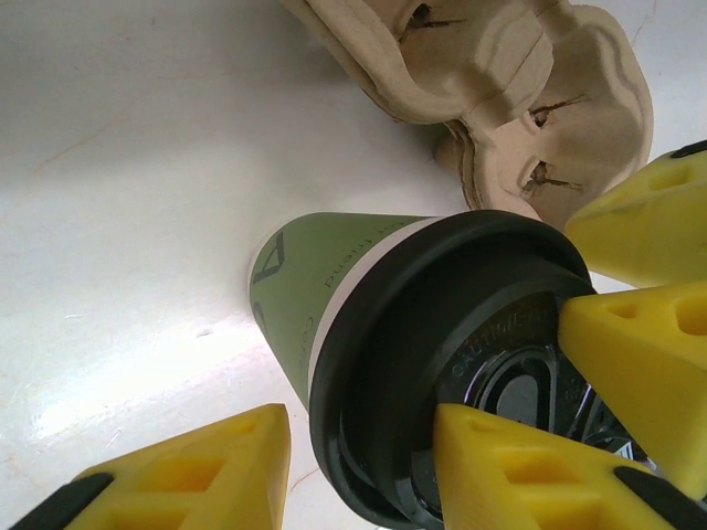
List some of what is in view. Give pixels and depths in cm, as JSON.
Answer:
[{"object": "carrier", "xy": [519, 78], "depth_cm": 17.3}]

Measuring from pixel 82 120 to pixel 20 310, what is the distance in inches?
2.83

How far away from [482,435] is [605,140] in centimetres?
21.3

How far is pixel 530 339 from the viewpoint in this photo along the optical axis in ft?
0.330

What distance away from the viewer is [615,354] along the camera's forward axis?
8.7 centimetres

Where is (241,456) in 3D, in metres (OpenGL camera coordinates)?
(-0.018, -0.030, -0.068)

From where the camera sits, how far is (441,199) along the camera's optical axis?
23.9 cm

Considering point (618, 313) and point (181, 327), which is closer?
point (618, 313)

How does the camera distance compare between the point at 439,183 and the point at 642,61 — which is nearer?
the point at 439,183

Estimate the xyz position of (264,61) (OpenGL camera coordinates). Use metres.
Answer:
(-0.037, 0.084, -0.178)

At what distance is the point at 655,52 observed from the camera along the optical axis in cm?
30.7

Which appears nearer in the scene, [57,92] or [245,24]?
[57,92]

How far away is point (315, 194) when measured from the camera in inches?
7.96

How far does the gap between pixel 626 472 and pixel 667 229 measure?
80mm

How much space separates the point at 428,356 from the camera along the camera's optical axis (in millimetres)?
85

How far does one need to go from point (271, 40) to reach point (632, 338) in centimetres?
16.8

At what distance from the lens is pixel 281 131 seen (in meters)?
0.188

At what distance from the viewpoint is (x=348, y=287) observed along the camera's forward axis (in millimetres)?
101
